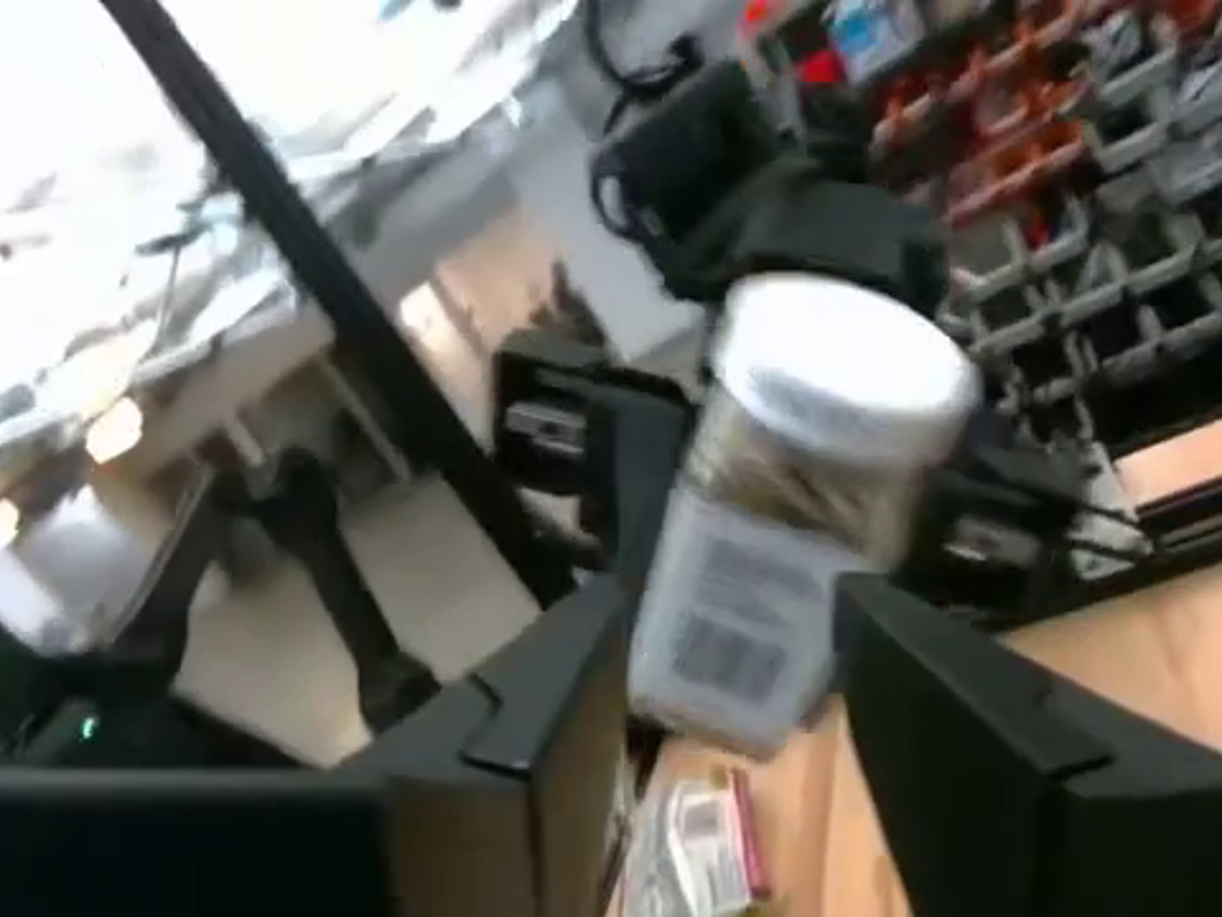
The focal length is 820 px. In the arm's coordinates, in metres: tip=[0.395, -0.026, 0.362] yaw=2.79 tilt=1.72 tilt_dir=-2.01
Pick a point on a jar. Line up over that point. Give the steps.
Jar: pixel (785, 520)
Spot straight below the gripper: below the image
Offset right in the image ~ 0.013 m
Offset up in the image ~ 0.049 m
Image right, in the arm's axes = (cos(yaw), sin(yaw)) = (cos(2.79), sin(2.79)) = (-0.939, 0.344)
Image up, in the arm's axes = (-sin(yaw), cos(yaw)) = (-0.344, -0.939)
Move = offset right * image right + offset up * image up = 0.013 * (-0.939, 0.344) + 0.049 * (-0.344, -0.939) = (-0.029, -0.042) m
Goal = tip + move = (0.395, -0.026) + (-0.029, -0.042) = (0.366, -0.068) m
Length of the move = sqrt((-0.029)**2 + (-0.042)**2) = 0.051 m
Lined up to begin with (within 0.02 m)? 0.051 >= 0.02, so no
